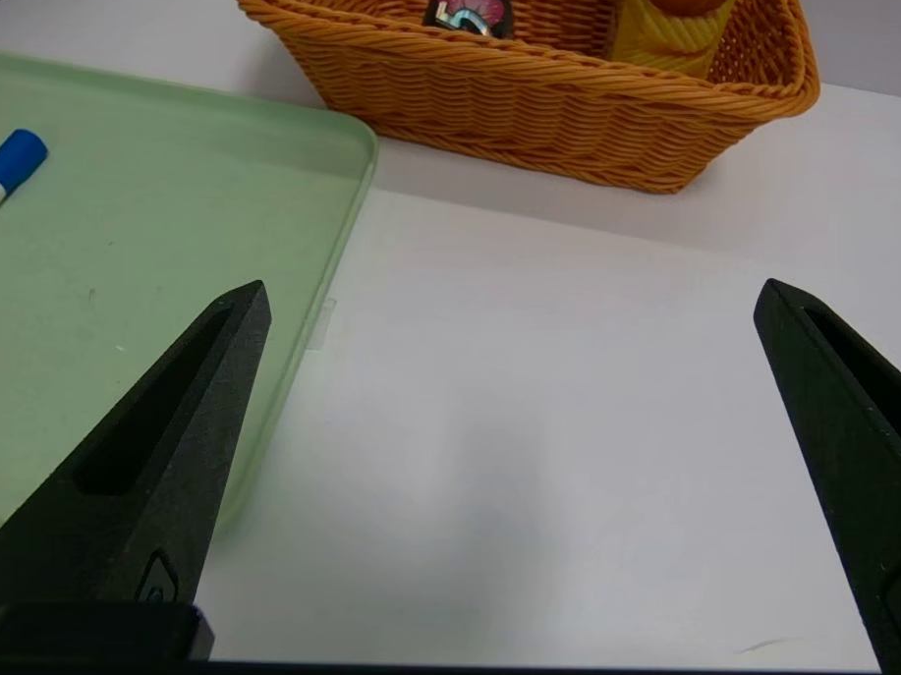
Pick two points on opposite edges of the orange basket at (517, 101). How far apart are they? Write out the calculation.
Real size: about 26.2 cm
Edge pixels: (311, 81), (817, 81)
Size in the image = 817 - 311 = 506 px
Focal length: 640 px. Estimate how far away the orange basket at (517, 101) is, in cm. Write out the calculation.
Distance from the camera = focal length * real size / size in the image = 640 * 26.2 / 506 = 33.1 cm
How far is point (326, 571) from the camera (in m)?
0.234
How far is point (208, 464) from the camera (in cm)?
8.9
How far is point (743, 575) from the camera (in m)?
0.246
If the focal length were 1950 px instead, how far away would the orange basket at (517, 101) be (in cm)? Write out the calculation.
Distance from the camera = focal length * real size / size in the image = 1950 * 26.2 / 506 = 101.0 cm
